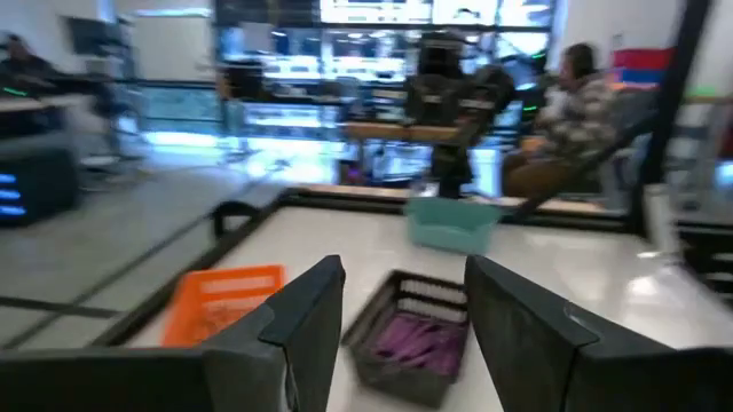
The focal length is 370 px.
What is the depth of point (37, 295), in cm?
184.0
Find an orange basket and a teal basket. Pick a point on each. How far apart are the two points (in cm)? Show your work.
Orange basket: at (220, 300), depth ≈ 45.9 cm
Teal basket: at (452, 221), depth ≈ 72.4 cm
Offset across the image ≈ 35.8 cm
Depth offset = 72.4 − 45.9 = 26.5 cm
Total distance = √(offset across the image² + depth offset²) = √(35.8² + 26.5²) = 44.5 cm
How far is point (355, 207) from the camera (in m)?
0.832
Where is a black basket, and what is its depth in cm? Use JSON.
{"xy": [411, 335], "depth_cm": 42.9}
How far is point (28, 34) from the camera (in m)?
3.052
